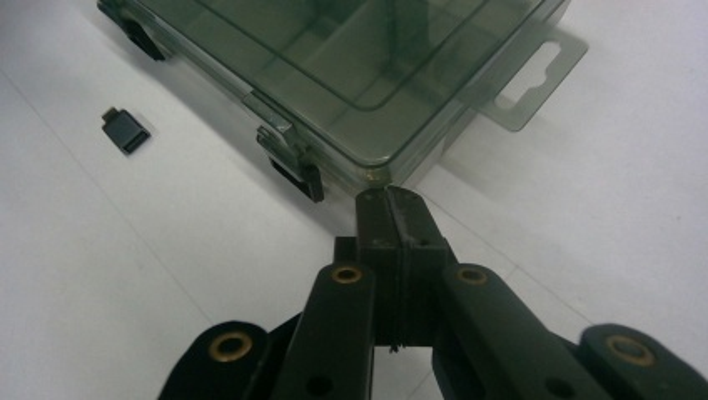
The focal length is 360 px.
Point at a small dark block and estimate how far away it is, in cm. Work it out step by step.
Location: (124, 129)
Edge pixels: (112, 140), (133, 119)
Apparent size = √((133 − 112)² + (140 − 119)²) = 30 px
True size ≈ 1.4 cm
Depth = focal length × true size ÷ apparent size = 360 × 1.4 ÷ 30 = 16.8 cm
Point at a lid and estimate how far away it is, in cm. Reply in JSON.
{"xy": [363, 62], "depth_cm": 14.7}
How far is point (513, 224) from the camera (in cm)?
13.6
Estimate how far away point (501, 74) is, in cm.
11.5
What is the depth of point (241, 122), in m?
0.169
